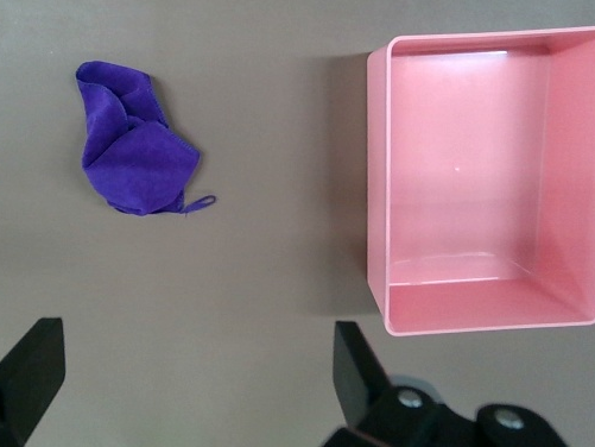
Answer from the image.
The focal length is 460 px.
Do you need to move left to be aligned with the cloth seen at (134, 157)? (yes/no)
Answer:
yes
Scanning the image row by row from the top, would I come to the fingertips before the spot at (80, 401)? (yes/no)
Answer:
Yes.
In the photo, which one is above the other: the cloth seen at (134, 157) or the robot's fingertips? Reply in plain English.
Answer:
In the photo, the cloth seen at (134, 157) is above the robot's fingertips.
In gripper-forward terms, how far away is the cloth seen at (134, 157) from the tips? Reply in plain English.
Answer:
362mm more.
